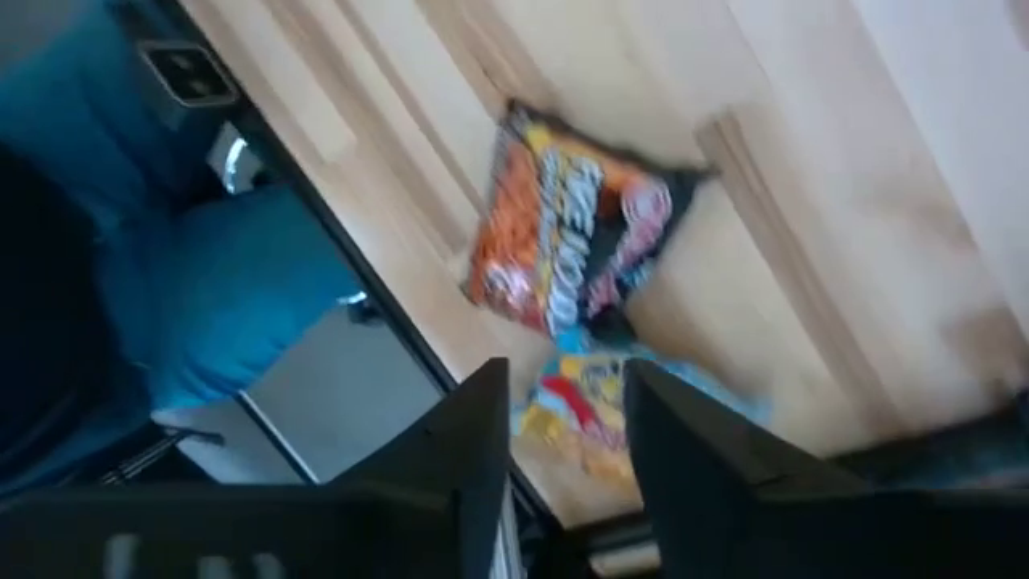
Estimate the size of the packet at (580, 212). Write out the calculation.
Real span: about 10.3 cm
Endpoints: (538, 328), (605, 147)
Span in the image = sqrt((605 - 538)^2 + (328 - 147)^2) = 193 px
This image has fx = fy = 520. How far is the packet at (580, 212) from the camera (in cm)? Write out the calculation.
Depth = focal length * real span / span in the image = 520 * 10.3 / 193 = 27.8 cm
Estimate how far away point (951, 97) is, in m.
0.229
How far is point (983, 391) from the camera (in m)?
0.268
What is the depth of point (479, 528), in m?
0.075
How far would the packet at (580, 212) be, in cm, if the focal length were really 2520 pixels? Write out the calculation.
Depth = focal length * real span / span in the image = 2520 * 10.3 / 193 = 134.5 cm
